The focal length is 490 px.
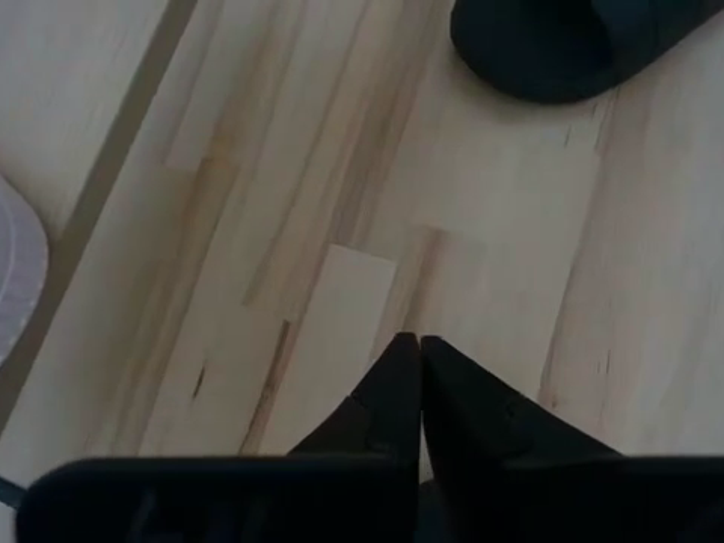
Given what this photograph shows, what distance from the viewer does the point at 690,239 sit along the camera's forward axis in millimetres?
259

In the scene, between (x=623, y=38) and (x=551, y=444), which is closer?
(x=551, y=444)

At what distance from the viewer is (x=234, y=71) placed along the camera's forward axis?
1.025ft

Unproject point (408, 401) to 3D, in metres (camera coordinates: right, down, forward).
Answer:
(0.007, 0.019, 0.072)

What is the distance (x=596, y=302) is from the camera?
0.856 feet

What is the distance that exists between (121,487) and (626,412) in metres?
0.27

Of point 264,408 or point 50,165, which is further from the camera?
point 264,408

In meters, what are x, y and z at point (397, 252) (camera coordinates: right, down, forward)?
(0.020, -0.011, 0.280)

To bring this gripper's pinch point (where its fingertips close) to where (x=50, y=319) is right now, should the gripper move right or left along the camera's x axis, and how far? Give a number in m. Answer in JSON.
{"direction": "left", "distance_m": 0.112}

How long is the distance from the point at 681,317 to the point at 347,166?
20.2cm

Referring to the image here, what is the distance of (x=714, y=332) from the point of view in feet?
0.82

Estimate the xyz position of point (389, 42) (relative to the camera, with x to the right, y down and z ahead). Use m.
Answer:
(0.017, -0.141, 0.301)

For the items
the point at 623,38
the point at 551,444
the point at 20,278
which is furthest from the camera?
the point at 623,38

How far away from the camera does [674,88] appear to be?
27.3cm

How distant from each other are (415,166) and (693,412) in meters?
0.20

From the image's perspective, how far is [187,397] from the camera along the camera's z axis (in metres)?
0.28

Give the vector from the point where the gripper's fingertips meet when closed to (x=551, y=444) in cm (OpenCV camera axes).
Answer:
(1.0, 0.1, -5.0)

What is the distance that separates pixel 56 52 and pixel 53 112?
2.1cm

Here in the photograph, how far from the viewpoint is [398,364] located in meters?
0.09

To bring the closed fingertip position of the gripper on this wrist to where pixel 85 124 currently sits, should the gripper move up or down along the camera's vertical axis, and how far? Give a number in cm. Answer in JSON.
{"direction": "up", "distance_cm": 6.6}

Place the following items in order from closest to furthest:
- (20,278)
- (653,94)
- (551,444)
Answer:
(551,444) → (20,278) → (653,94)

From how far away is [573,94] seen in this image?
0.26 meters

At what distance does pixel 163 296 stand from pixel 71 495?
10.90 inches

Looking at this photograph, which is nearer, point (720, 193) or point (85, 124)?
point (85, 124)

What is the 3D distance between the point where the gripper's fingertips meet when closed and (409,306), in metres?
0.17

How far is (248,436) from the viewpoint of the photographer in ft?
0.90
